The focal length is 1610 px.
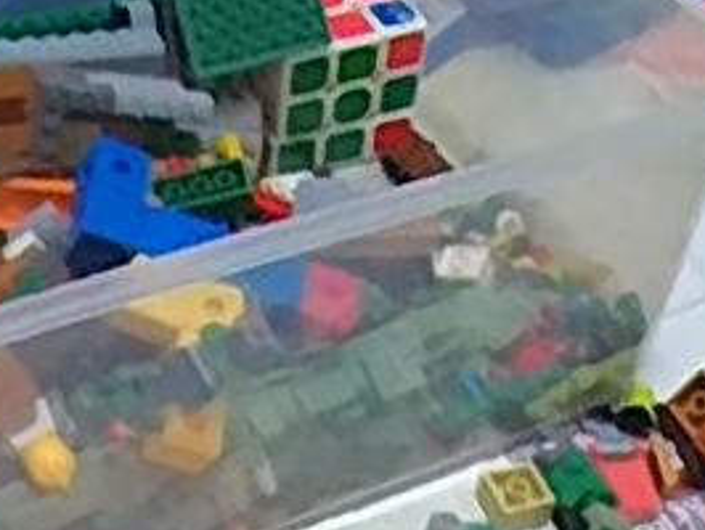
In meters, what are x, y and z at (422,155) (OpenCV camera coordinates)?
(0.026, -0.040, 0.590)

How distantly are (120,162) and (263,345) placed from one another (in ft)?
0.231

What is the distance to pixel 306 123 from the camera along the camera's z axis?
0.559m

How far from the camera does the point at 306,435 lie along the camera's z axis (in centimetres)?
45.4

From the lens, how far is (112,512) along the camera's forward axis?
421mm

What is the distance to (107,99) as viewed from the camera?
51.3cm

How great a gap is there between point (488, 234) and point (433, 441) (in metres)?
0.105

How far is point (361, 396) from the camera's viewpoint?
46.1 cm

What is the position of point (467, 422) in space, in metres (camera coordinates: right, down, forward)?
(0.034, 0.047, 0.487)

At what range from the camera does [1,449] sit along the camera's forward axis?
0.418 meters

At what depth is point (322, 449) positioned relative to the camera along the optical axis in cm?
45.8

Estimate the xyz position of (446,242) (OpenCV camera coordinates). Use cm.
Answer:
(3.1, -0.8, 54.0)

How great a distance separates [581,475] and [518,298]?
6.4 centimetres

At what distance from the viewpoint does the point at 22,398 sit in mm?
417

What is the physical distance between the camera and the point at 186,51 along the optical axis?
1.747 feet
